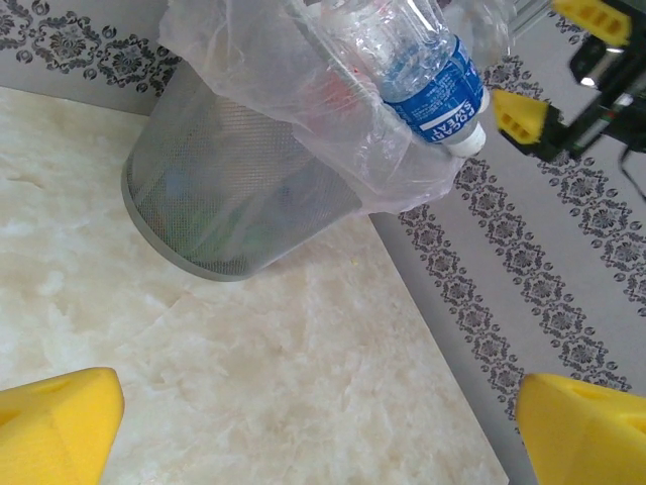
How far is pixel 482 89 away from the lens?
29.0 cm

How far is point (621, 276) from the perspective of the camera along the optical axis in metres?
0.612

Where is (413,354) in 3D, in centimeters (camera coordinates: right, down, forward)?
(16.6, 18.5, 67.7)

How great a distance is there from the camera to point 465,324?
76.3 centimetres

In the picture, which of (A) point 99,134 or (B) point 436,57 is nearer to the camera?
(B) point 436,57

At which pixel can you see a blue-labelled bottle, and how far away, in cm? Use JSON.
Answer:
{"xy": [434, 91], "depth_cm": 26.6}

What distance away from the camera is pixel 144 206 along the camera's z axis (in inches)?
15.95

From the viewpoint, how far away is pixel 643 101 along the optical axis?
0.319 m

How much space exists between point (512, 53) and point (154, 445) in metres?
0.773

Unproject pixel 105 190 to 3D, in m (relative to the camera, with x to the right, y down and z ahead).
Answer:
(-0.223, -0.058, 0.417)

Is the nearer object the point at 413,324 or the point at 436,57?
the point at 436,57

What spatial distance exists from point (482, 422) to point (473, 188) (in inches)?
17.23

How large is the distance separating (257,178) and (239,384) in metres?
0.218

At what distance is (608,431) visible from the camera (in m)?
0.067

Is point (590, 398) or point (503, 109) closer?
point (590, 398)

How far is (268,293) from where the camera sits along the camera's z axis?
51.2 cm

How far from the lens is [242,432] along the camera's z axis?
1.271 feet

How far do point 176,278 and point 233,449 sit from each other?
18.0 cm
